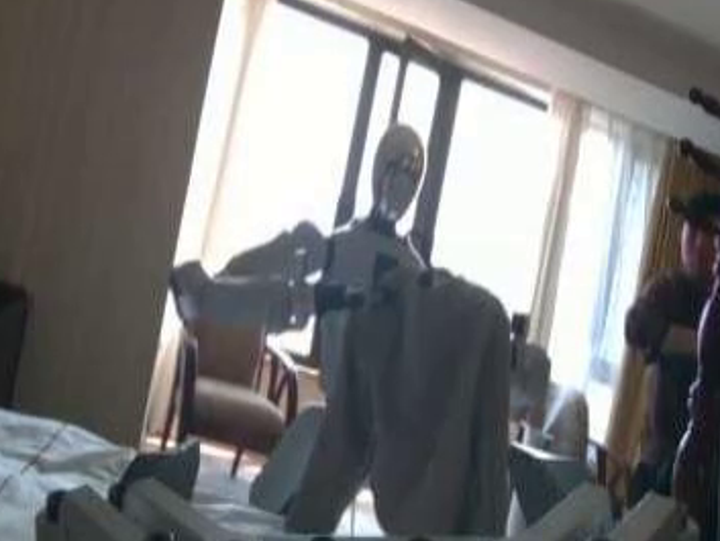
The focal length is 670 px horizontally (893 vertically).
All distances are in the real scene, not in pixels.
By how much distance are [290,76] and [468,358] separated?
11.445ft

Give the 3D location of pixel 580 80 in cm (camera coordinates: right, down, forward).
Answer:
(136.2, -88.5, 415.8)

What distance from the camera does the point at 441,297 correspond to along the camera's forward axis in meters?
1.482

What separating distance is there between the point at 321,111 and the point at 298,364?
136.6 cm

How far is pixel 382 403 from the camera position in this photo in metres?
1.459

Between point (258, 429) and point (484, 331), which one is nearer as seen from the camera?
point (484, 331)

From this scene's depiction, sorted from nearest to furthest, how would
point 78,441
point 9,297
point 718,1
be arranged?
1. point 78,441
2. point 9,297
3. point 718,1

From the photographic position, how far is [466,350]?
1.468m

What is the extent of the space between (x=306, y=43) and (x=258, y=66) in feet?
1.513

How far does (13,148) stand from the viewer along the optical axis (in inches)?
121.73

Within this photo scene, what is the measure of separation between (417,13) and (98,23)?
1.781 meters

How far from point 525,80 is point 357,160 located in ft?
4.618

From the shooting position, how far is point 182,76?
3.365m

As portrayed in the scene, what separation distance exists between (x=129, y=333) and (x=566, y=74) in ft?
9.212

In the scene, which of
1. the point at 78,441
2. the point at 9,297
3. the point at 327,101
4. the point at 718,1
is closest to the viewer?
the point at 78,441

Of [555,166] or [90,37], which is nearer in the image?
[90,37]

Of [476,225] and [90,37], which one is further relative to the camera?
[476,225]

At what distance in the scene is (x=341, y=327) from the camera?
1.539 metres

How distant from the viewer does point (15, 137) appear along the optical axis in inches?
121.76

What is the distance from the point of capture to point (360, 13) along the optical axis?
4691 mm

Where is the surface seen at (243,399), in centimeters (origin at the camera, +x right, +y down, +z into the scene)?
(-60.8, 50.1, 346.3)

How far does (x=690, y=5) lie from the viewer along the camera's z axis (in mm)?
3513

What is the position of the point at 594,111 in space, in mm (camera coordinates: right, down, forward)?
(1775, -910, 5098)
